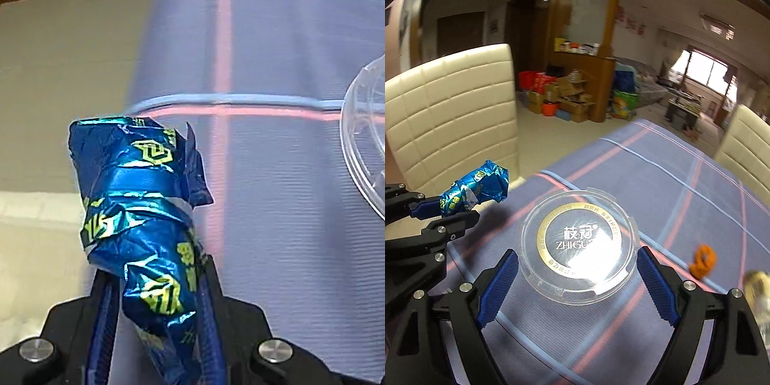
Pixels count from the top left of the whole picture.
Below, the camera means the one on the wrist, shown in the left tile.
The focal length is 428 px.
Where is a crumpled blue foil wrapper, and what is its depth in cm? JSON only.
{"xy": [141, 211], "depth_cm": 10.8}
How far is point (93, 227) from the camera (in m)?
0.11
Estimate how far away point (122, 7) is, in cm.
196.0
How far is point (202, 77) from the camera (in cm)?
25.6
